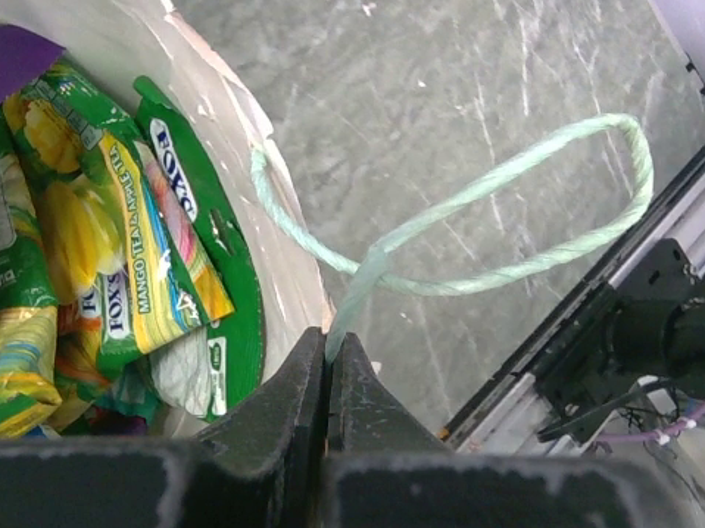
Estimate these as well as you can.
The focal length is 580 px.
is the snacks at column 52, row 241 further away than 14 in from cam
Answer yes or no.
no

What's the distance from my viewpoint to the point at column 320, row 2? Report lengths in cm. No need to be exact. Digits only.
42

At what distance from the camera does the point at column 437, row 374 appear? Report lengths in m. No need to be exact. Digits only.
0.43

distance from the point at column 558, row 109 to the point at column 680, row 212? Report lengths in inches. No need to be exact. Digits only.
6

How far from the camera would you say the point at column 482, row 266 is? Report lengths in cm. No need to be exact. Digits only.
45

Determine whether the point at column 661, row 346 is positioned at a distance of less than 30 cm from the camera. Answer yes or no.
no

